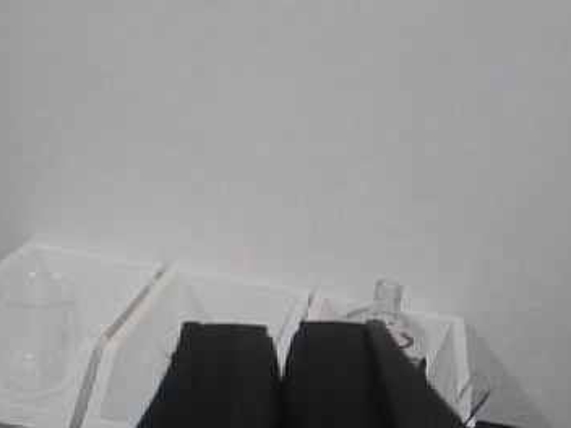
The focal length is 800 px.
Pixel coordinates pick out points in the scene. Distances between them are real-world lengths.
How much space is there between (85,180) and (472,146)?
0.398 meters

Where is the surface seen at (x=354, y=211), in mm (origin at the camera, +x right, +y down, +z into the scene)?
(69, -3, 805)

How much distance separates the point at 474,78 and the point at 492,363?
0.969 ft

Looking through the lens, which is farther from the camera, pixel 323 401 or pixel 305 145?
pixel 305 145

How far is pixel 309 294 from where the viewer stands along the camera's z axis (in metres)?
0.831

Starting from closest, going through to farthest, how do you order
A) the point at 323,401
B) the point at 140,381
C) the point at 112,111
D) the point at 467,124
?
the point at 323,401 < the point at 140,381 < the point at 467,124 < the point at 112,111

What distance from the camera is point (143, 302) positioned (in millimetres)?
772

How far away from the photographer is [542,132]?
750 millimetres

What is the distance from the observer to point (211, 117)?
79.7cm

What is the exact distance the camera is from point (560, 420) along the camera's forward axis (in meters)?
0.840

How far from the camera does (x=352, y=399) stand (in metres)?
0.099

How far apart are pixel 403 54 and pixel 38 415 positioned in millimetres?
451

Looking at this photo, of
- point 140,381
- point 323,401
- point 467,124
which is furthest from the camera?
point 467,124

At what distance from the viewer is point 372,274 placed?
2.703ft

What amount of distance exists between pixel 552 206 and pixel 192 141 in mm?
358

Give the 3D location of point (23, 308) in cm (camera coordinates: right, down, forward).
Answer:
(-25.9, 9.3, 80.2)

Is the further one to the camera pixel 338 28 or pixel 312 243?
pixel 312 243

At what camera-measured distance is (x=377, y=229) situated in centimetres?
80.7

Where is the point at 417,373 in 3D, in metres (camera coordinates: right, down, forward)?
(0.017, 0.021, 0.106)

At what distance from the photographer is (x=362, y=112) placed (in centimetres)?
77.2

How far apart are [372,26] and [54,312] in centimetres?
43.1

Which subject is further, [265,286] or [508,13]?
[265,286]

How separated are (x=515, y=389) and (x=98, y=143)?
49.8cm
